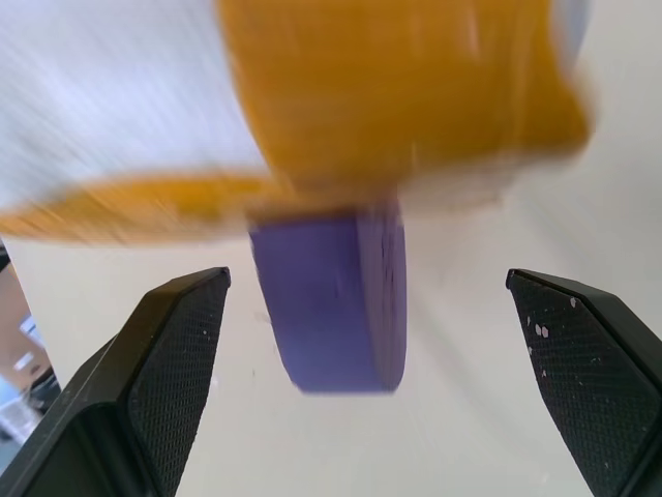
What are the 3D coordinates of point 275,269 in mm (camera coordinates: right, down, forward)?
(-11, 4, 82)

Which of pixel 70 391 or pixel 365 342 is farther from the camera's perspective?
pixel 365 342

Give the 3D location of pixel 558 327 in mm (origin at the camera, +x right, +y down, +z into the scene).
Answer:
(47, 16, 84)

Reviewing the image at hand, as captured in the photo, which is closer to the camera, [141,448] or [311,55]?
[141,448]

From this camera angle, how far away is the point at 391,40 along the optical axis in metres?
0.09

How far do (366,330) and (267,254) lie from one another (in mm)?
26

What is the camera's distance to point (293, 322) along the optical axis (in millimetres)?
86

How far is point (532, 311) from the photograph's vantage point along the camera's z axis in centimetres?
9.5

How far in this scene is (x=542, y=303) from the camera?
90 mm

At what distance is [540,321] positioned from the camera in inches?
3.58

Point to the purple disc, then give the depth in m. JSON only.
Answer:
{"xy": [331, 300], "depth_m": 0.083}

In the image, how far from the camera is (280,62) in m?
0.09

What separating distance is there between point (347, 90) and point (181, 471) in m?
0.08

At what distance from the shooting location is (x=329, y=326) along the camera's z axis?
8.6 centimetres

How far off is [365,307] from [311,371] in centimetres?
2.1

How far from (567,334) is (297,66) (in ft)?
0.26

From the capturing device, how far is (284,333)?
87 millimetres
